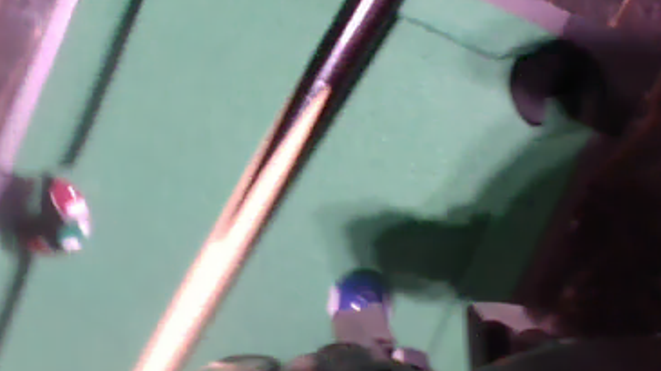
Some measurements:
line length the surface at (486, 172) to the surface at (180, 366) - 149 mm
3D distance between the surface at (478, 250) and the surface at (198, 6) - 150 mm
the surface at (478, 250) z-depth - 327 mm
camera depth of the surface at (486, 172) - 324 mm
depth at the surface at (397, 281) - 331 mm
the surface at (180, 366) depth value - 344 mm
